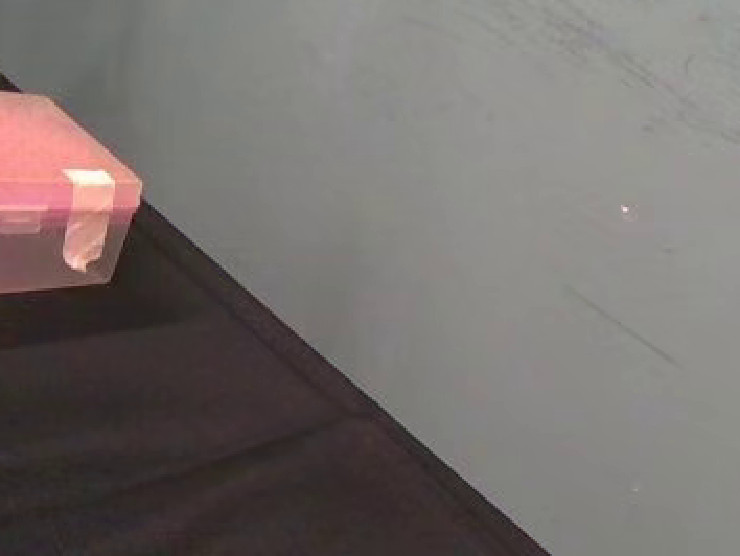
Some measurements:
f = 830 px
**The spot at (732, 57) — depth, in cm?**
Maybe 60.2 cm.

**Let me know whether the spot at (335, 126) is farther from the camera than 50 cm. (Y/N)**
Y.

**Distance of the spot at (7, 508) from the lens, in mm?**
About 275 mm from the camera.

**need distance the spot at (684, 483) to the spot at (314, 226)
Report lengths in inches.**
Looks like 17.7 in.

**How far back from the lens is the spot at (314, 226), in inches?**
The depth is 34.6 in.

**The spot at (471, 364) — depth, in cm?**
I'd estimate 78.1 cm.

